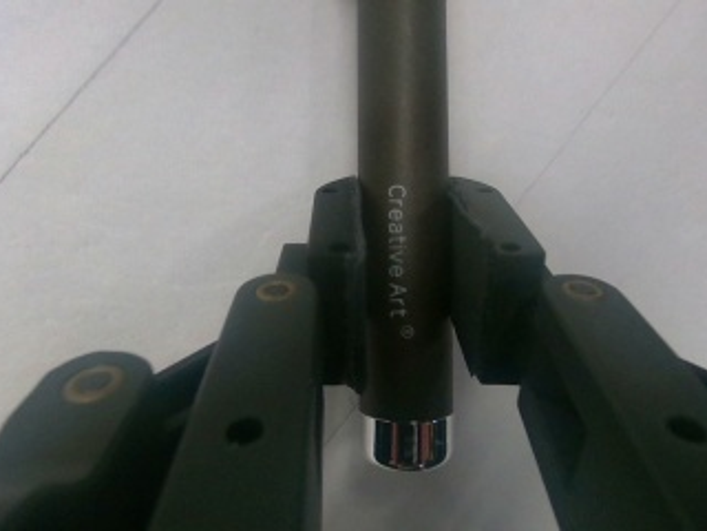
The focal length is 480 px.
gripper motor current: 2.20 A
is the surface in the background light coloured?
Yes, it's a pale whitish grey.
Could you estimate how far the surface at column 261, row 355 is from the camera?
2.6 inches.
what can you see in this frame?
A dark gripper and a dark cylindrical object with a shiny silver end and printed text, over a pale surface with thin lines.
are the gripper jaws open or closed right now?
They're closed on the object between them.
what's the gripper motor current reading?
2.20 A
